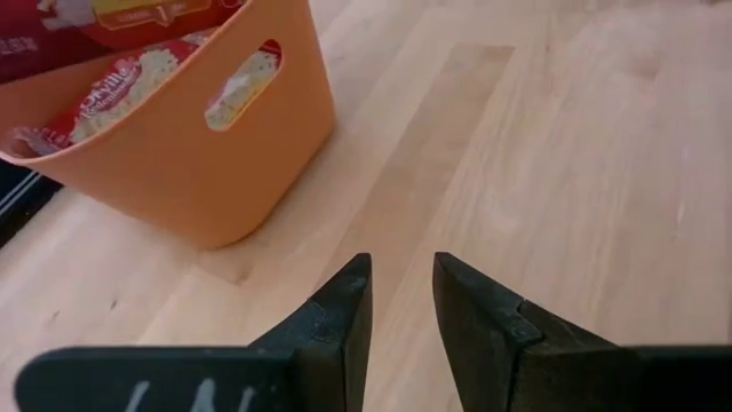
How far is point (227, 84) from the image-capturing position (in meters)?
0.199

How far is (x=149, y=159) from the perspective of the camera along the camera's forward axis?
17.1 centimetres

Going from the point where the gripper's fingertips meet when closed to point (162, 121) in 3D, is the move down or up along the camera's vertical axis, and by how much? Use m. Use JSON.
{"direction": "up", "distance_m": 0.059}

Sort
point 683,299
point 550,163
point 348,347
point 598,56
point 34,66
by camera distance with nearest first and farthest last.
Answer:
point 348,347 < point 683,299 < point 550,163 < point 598,56 < point 34,66

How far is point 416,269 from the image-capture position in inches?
8.29

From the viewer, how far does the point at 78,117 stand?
12.23 inches

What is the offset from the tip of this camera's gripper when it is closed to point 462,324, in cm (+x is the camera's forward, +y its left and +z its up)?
(-2.8, -1.1, -0.6)

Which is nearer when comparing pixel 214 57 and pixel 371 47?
pixel 214 57

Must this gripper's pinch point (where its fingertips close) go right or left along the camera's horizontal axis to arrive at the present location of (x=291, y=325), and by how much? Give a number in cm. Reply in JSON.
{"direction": "left", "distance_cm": 2.4}

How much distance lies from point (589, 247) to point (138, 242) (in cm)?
30.8

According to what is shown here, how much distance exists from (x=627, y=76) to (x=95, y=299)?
39.9 centimetres

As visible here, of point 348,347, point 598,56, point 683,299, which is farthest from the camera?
point 598,56

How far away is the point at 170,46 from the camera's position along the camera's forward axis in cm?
33.1

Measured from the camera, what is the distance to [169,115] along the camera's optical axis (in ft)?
0.553

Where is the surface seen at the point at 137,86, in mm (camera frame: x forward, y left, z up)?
(313, 197, 106)

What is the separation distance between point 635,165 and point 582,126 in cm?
3.9

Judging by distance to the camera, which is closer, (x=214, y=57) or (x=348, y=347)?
(x=348, y=347)

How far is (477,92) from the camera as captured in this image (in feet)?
0.886

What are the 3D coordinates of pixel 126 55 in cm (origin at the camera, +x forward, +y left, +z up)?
(34.5, 22.8, 14.5)

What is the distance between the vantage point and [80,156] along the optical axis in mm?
153

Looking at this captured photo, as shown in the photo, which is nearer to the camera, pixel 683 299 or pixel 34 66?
pixel 683 299

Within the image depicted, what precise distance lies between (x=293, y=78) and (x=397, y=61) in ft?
0.413

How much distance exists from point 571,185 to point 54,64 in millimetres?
422

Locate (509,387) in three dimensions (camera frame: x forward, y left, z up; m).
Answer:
(0.061, -0.023, -0.029)

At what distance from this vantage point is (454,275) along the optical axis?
8.9 centimetres

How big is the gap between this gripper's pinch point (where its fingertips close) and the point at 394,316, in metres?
0.098

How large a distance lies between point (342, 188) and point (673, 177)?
0.628 ft
